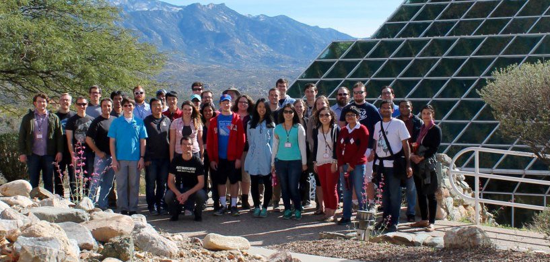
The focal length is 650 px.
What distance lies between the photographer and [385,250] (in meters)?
7.66

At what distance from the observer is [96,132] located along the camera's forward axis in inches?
425

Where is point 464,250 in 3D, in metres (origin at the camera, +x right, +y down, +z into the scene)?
(2.20, 1.38, 7.54)

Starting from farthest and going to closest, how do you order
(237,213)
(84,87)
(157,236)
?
1. (84,87)
2. (237,213)
3. (157,236)

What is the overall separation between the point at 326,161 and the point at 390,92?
1.67 metres

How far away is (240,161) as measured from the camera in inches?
431

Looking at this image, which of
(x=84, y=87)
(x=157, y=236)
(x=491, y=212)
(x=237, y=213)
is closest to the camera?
(x=157, y=236)

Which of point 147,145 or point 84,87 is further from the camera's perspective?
point 84,87

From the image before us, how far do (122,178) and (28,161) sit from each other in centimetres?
183

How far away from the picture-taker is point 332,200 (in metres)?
10.3

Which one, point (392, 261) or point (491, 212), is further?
point (491, 212)

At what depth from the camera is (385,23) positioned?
27.8 meters

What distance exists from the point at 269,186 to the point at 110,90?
1095 centimetres

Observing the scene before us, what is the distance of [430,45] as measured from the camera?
969 inches

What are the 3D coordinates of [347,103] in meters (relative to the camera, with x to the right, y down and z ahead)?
(1.24, -0.47, 11.14)

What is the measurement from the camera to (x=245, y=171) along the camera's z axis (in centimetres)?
1114

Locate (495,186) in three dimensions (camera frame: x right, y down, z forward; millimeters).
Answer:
(6461, 1635, 19062)

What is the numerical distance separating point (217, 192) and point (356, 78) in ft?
44.6

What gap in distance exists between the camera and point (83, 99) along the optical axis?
1110 centimetres

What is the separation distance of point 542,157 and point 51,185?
9779mm

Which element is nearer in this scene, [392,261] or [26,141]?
[392,261]

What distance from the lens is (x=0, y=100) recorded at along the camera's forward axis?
2292cm

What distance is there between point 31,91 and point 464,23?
660 inches
